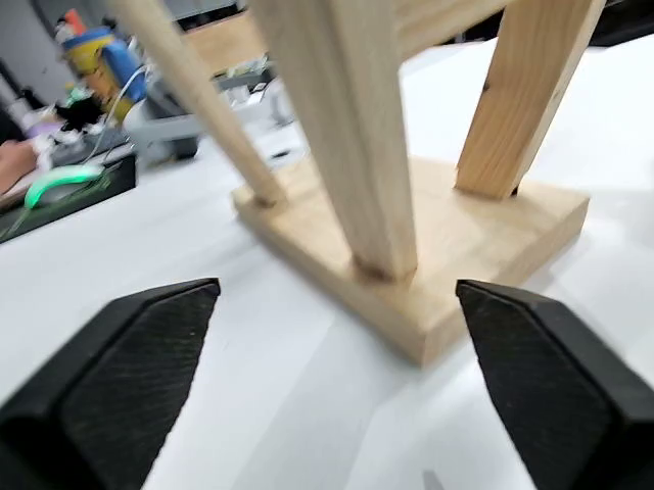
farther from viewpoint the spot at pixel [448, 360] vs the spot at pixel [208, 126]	spot at pixel [208, 126]
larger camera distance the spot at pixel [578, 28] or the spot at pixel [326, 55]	spot at pixel [578, 28]
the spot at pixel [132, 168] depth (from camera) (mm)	566
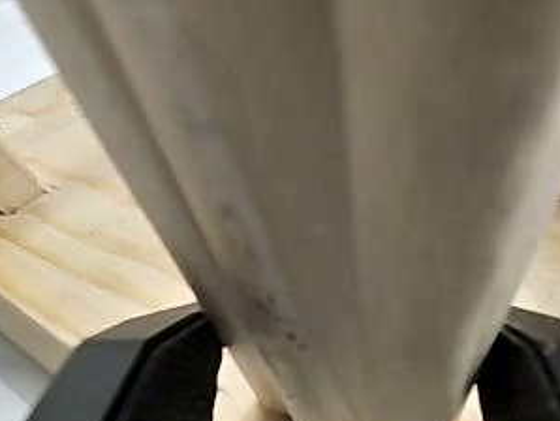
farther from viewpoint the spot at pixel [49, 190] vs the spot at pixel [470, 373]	spot at pixel [49, 190]
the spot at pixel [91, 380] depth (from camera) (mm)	67
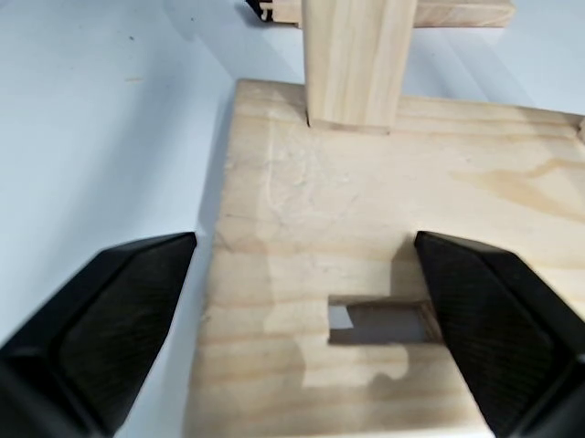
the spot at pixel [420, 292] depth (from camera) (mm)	93
